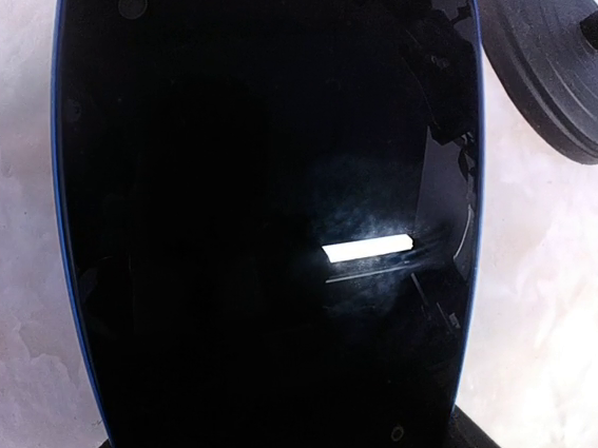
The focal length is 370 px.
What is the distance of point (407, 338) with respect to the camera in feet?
0.226

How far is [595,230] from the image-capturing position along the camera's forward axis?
13.4 centimetres

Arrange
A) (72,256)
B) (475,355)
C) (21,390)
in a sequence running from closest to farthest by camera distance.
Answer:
(72,256) < (21,390) < (475,355)

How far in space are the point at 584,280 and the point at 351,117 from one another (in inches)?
5.62

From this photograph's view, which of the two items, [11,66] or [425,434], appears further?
[11,66]

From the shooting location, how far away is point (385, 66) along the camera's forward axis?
0.061 meters

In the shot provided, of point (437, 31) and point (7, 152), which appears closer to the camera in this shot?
point (437, 31)

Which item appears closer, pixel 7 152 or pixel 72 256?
pixel 72 256

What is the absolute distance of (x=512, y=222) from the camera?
123mm

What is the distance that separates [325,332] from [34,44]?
13.0cm

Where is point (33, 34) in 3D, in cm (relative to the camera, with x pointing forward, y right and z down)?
(9.5, -9.2, -6.8)

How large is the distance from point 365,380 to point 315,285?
23 millimetres

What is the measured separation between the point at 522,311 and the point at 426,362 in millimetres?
77

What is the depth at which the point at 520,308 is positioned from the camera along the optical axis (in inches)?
4.76

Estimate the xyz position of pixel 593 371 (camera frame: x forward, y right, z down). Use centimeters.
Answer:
(12.9, 14.1, 6.9)

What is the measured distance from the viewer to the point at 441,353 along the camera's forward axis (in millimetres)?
71

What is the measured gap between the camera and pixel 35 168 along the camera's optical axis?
0.093 m

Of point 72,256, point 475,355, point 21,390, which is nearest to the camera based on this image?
point 72,256

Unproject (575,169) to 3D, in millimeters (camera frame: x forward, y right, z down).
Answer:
(134, 124, -25)

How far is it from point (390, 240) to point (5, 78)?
0.130 meters

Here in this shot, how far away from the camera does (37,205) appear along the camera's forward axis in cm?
9.2

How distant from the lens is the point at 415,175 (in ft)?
0.215
